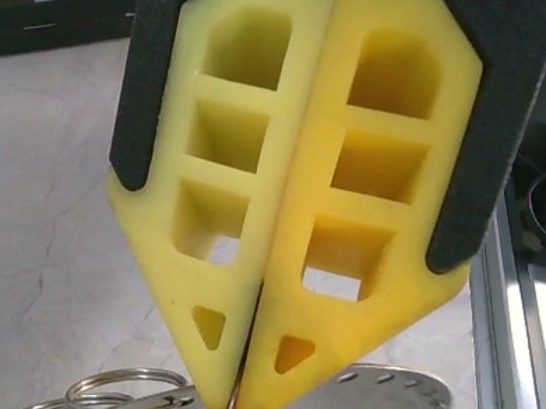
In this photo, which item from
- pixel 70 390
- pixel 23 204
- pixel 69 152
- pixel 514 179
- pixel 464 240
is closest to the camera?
pixel 464 240

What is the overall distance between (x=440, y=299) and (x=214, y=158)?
0.121 feet

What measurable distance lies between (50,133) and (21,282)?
0.122 metres

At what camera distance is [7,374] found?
24.2 centimetres

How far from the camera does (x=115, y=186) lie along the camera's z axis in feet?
0.247

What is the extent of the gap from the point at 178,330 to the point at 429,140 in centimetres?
4.2

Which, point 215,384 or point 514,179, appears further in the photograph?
point 514,179

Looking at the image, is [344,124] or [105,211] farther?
[105,211]

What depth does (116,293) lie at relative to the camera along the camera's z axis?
0.284 m

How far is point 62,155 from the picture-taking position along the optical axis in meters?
0.346

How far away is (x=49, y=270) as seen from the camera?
0.286 metres

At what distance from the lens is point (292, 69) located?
71mm

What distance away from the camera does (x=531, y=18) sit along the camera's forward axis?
6.8 centimetres

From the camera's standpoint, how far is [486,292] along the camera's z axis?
337 mm

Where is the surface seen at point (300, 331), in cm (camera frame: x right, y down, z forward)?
(0.4, 1.7, 7.4)

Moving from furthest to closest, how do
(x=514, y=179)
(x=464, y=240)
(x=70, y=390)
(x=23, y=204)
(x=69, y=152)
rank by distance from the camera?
(x=514, y=179), (x=69, y=152), (x=23, y=204), (x=70, y=390), (x=464, y=240)

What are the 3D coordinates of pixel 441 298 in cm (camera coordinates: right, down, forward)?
(2.1, 1.2, 7.1)

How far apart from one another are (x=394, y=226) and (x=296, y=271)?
14 mm

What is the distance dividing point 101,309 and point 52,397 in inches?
2.04

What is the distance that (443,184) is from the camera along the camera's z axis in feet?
0.229

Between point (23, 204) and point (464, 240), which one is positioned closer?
point (464, 240)

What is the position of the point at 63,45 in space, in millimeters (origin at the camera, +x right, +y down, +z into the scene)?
(-164, -125, 424)
